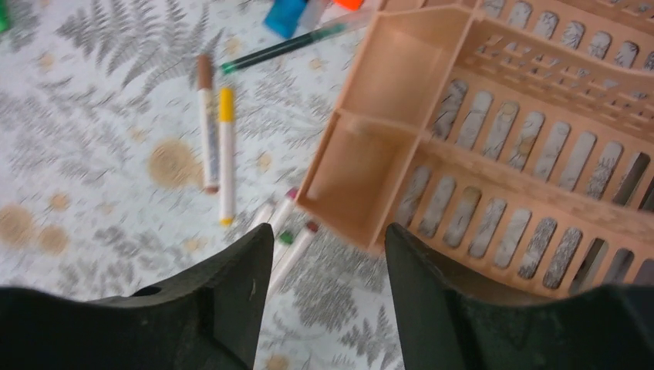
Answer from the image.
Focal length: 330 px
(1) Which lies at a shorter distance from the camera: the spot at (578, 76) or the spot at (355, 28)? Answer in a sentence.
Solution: That's the spot at (578, 76).
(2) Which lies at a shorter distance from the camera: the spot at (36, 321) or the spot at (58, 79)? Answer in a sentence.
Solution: That's the spot at (36, 321).
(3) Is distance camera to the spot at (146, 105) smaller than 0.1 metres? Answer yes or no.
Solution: no
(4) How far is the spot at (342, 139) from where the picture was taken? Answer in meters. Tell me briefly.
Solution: 0.294 metres or so.
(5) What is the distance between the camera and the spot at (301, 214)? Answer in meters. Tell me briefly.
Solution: About 0.305 metres from the camera.
